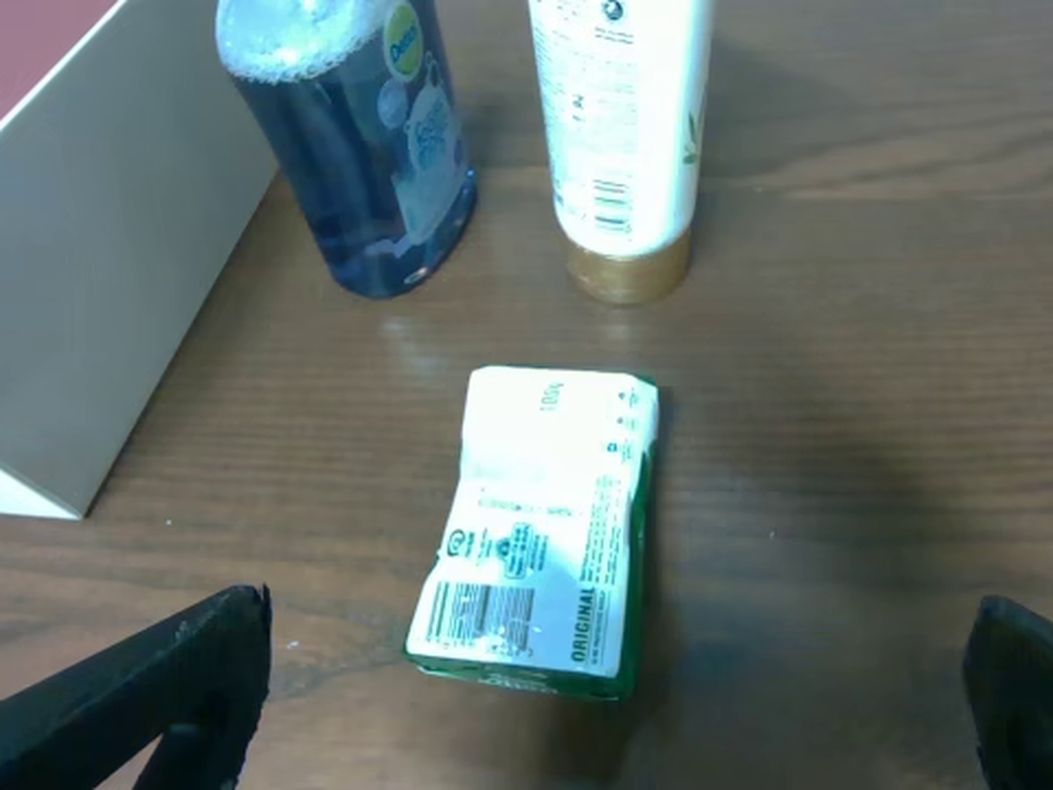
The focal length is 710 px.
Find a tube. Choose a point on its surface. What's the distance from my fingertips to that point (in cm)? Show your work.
Where the fingertips would meet: pixel (612, 653), depth ≈ 9.5 cm
Tube: pixel (617, 47), depth ≈ 18.2 cm
Forward = object depth - fingertip depth = 18.2 - 9.5 = 8.7 cm
Right of the fingertips ≈ 0.1 cm
Down from the fingertips ≈ -12.3 cm
Total distance = sqrt(forward^2 + right^2 + down^2) = sqrt(8.7^2 + 0.1^2 + (-12.3)^2) = 15.1 cm
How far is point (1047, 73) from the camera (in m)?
0.338
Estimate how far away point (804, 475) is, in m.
0.222
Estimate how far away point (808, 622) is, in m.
0.196
